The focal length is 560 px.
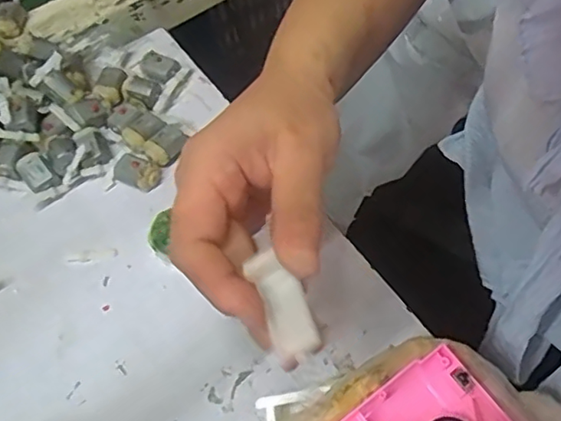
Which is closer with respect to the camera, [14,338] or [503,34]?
[503,34]

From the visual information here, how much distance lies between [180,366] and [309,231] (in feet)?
0.47

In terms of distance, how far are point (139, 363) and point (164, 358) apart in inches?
0.55

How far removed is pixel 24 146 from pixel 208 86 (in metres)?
0.13

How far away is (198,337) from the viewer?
0.34 meters

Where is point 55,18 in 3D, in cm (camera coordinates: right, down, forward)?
(-17.9, -15.5, 45.7)

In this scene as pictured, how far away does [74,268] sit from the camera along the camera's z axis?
14.37 inches

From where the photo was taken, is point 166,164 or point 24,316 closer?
point 24,316

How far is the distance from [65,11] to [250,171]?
1.005ft

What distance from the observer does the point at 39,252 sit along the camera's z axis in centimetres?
37.3

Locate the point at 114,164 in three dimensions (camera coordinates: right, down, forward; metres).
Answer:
(-0.113, -0.032, 0.393)

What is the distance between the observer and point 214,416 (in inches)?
12.46

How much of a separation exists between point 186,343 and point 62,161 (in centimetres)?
15.1

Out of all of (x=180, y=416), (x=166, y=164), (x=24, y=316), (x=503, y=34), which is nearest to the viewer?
(x=503, y=34)

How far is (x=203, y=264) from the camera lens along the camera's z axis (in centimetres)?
22.6

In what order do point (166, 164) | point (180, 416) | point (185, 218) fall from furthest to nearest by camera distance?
point (166, 164)
point (180, 416)
point (185, 218)

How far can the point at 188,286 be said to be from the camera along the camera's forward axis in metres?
0.35

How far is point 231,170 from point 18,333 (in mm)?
196

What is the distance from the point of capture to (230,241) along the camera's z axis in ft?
0.80

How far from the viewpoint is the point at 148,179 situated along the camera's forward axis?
38.0 cm

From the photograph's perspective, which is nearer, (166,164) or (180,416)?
(180,416)

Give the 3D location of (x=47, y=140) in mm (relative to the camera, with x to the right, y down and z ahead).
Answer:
(-159, -49, 396)

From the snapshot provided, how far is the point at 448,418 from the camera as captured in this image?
0.890 ft
